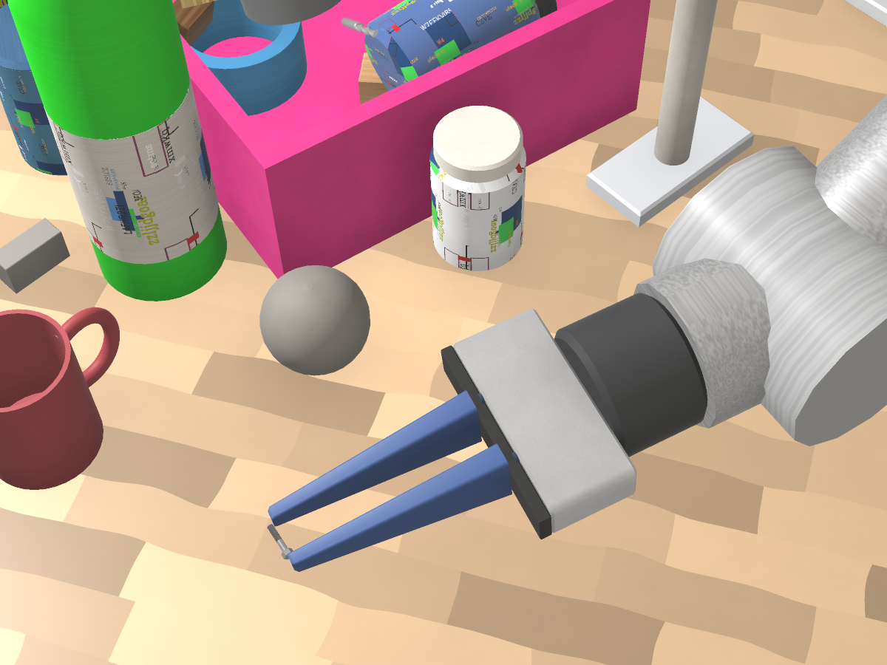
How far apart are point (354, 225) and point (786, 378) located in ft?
1.28

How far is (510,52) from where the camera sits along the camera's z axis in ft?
2.94

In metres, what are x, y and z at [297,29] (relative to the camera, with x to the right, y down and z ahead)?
(-0.107, -0.222, 1.013)

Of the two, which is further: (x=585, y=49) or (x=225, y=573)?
(x=585, y=49)

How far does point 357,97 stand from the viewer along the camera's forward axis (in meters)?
1.04

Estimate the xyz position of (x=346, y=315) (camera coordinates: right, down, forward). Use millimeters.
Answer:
(-60, -11, 849)

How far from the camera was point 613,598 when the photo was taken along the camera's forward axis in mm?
797

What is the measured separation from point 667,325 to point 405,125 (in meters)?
0.33

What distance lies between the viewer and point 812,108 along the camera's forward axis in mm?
1026

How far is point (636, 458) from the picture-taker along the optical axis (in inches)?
33.54

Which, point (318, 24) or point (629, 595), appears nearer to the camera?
point (629, 595)

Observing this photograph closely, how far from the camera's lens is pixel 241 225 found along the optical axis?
0.96 m

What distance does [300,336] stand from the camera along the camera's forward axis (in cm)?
84.3

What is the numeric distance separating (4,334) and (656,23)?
1.822 ft

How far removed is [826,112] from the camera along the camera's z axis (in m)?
1.02

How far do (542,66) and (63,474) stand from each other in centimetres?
40.7

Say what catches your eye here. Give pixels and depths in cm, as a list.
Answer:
- mug [61,413]: 80.5 cm
- ball [315,320]: 84.1 cm

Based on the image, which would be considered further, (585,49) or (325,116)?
(325,116)
